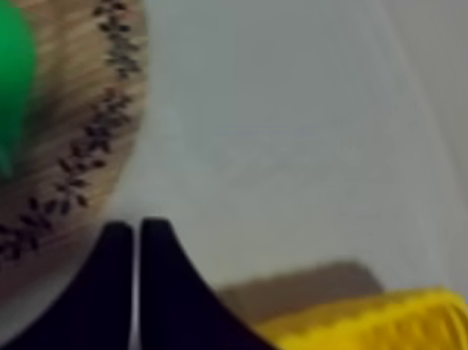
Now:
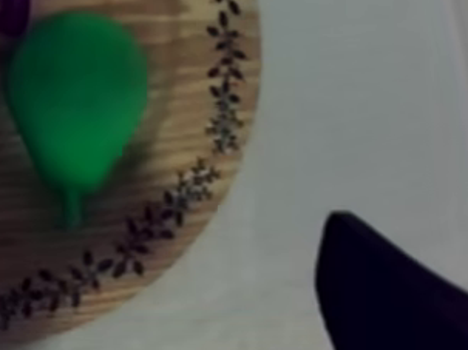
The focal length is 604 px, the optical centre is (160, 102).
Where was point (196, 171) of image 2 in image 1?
[109, 101]
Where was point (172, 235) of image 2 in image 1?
[103, 163]
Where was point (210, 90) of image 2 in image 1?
[99, 27]
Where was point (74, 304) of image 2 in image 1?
[34, 248]
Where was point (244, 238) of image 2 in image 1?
[175, 150]
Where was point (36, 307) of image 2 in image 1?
[1, 260]
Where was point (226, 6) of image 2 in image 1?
out of view
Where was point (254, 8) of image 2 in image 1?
out of view
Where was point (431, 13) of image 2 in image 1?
out of view
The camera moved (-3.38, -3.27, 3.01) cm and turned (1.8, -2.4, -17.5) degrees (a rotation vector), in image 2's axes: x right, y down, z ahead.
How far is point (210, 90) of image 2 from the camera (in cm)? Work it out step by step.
Match in image 1: (99, 27)
Lens distortion: small
Without the rotation = (99, 27) rotated by (-1.8, 2.4, 17.5) degrees = (147, 35)
Parallax in x = 147 - 210 = -63 px
Pixels from centre = 147 - 160 = -13 px
Depth = (focal length × move right - pixels from centre × move ahead) / parallax = (604 × (-3.38) - (-13) × 3.01) / (-63) = (-2041.52 - (-39.13)) / (-63) = -2002.39 / (-63) = 31.8 cm
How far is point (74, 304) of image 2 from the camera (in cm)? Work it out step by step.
Match in image 1: (34, 248)
Lens distortion: too large to triangulate
Estimated depth ≈ 27.1 cm
